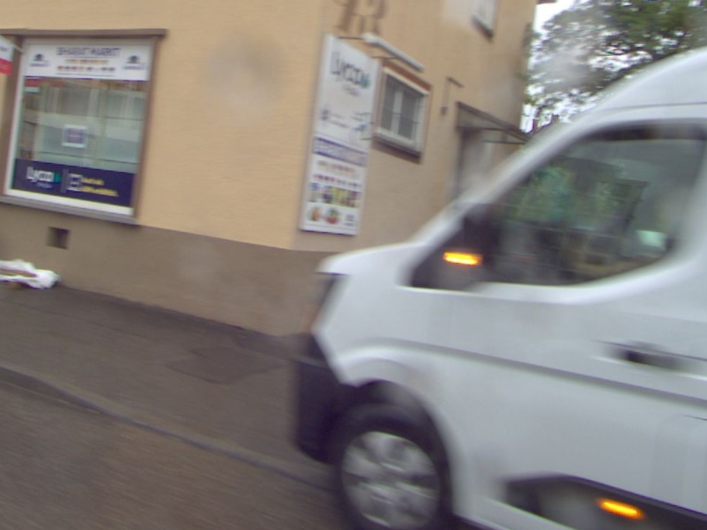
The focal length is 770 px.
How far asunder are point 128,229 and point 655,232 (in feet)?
25.4

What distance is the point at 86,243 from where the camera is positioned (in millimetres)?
10046

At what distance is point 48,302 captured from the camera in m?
8.94

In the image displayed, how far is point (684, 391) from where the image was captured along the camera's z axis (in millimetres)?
3021

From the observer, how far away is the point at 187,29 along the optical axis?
934 cm

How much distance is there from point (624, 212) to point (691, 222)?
41cm

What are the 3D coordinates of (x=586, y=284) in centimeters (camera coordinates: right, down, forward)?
(96, 7, 331)

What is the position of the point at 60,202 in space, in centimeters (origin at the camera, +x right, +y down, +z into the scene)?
(-409, -84, 1032)

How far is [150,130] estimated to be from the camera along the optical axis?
31.2 feet

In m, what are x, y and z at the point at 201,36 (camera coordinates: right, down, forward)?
(-1.89, -2.73, 9.21)

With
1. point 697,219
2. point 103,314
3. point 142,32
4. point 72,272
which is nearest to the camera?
point 697,219

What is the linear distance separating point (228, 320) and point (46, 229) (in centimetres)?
332

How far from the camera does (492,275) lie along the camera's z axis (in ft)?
11.7

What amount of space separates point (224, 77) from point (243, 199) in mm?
1472

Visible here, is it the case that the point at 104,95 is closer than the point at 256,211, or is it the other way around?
the point at 256,211

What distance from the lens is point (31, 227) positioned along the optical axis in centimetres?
1047

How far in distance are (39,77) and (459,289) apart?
29.6 feet

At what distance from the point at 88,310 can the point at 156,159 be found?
2041 mm

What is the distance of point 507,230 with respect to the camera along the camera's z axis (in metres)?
3.60

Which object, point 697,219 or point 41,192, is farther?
point 41,192

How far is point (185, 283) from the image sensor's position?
9.30 meters

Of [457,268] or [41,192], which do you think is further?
[41,192]

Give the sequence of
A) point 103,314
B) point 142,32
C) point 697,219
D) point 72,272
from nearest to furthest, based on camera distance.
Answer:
point 697,219
point 103,314
point 142,32
point 72,272
